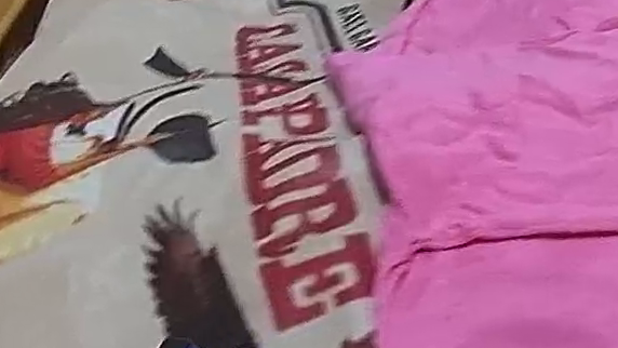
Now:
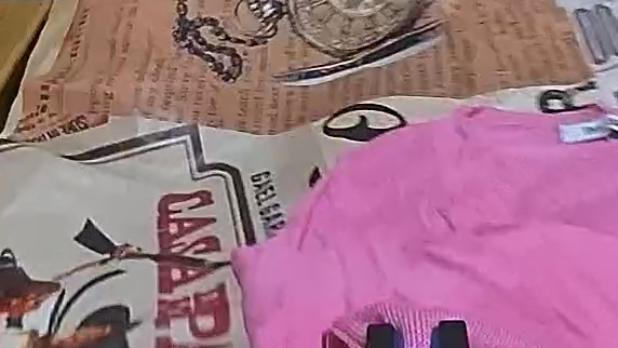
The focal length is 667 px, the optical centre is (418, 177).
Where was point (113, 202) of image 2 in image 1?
[187, 32]
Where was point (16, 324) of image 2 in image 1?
[78, 132]
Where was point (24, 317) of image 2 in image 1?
[87, 125]
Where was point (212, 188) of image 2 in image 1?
[295, 21]
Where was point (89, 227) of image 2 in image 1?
[159, 54]
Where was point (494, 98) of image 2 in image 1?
out of view
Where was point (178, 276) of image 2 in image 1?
[263, 91]
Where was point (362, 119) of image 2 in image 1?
out of view
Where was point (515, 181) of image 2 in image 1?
out of view
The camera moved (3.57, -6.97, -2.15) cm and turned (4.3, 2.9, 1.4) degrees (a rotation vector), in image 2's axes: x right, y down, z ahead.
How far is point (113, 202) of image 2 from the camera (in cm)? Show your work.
Match in image 1: (187, 32)
Lens distortion: too large to triangulate
Depth by eye ~ 39.0 cm
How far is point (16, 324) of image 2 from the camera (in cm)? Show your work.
Match in image 1: (78, 132)
Lens distortion: too large to triangulate
Depth by eye ~ 28.3 cm
